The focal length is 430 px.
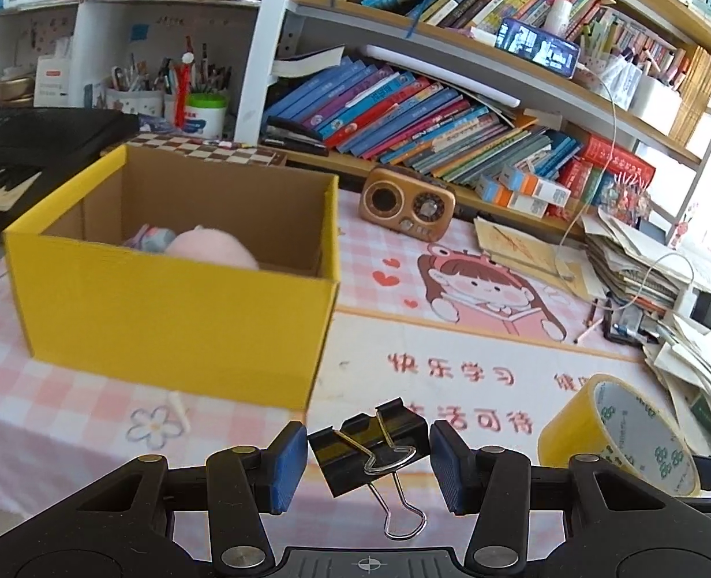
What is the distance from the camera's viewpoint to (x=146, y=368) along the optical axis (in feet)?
0.929

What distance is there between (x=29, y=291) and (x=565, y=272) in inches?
28.90

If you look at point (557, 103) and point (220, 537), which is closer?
point (220, 537)

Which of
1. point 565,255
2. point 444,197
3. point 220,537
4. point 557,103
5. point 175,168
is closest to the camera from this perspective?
point 220,537

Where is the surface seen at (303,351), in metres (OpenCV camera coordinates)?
(-0.034, 0.041, 0.282)

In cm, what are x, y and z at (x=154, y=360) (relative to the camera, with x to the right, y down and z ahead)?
(-14.3, 4.8, 27.9)

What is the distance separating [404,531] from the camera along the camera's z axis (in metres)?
0.275

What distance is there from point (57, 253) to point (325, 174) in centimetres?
26.7

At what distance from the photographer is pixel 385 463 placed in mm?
128

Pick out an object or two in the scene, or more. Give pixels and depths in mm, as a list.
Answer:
- pink plush toy [212,246]: 345 mm
- yellow cardboard box [174,297]: 251 mm
- black binder clip [366,450]: 129 mm

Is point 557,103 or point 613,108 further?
point 557,103

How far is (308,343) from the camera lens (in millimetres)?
278

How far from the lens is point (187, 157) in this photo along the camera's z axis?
0.405 m

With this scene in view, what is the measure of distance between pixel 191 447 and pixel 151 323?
3.44 inches

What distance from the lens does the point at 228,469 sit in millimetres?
85

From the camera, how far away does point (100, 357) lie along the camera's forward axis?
27.6 centimetres

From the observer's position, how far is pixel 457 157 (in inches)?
31.45

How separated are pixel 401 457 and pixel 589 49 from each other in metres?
0.837
